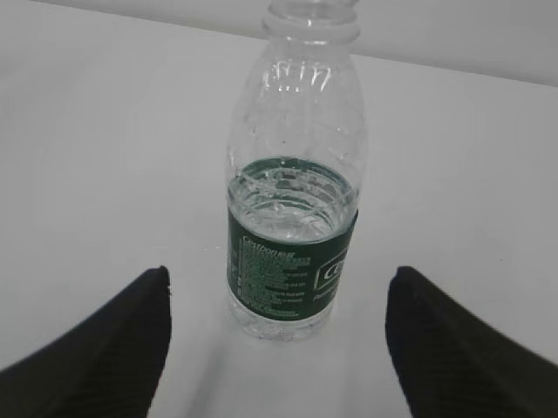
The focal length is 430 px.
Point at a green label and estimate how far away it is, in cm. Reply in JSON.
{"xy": [285, 282], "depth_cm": 18.7}
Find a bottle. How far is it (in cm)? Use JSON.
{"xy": [297, 147], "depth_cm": 15.9}
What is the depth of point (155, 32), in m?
0.513
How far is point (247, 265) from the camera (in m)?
0.190
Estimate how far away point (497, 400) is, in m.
0.068
